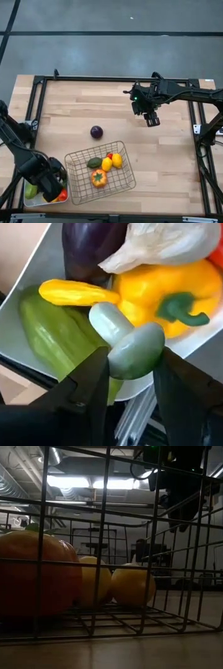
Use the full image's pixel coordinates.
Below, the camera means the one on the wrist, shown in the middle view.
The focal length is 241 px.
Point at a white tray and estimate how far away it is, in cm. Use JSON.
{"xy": [14, 306], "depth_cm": 19.5}
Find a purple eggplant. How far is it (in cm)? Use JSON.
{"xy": [92, 224], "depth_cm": 13.9}
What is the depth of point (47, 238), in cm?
16.4
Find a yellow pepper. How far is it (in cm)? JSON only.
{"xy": [173, 290], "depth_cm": 15.7}
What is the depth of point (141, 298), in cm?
15.9
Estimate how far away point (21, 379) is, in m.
0.333
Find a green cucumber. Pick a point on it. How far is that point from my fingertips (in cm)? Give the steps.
Where the fingertips would meet: at (123, 357), depth ~ 11.0 cm
Green cucumber: at (59, 330), depth ~ 17.9 cm
Forward = object depth - fingertip depth = 17.9 - 11.0 = 6.9 cm
Right of the fingertips ~ -4.1 cm
Down from the fingertips ~ -0.7 cm
Total distance = sqrt(forward**2 + right**2 + down**2) = sqrt(6.9**2 + (-4.1)**2 + (-0.7)**2) = 8.1 cm
